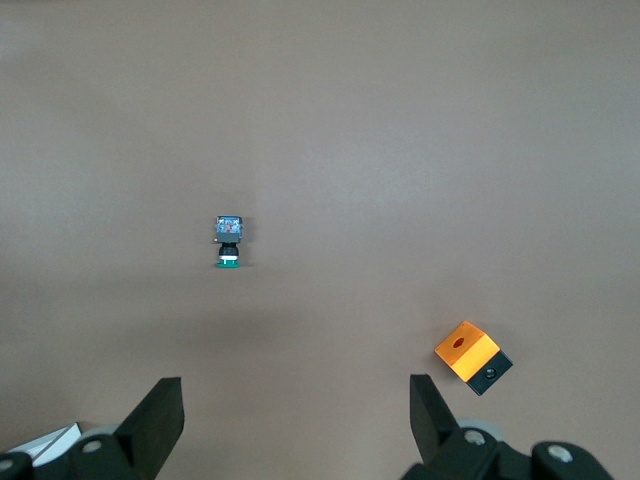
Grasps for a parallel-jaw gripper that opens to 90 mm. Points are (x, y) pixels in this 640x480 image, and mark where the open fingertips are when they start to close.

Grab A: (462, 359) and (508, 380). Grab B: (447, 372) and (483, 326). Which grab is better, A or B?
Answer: B

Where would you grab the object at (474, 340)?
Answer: [[453, 378], [495, 337]]

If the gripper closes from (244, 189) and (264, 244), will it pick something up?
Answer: No

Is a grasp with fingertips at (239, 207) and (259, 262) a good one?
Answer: No

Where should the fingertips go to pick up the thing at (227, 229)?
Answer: [[212, 240], [249, 242]]

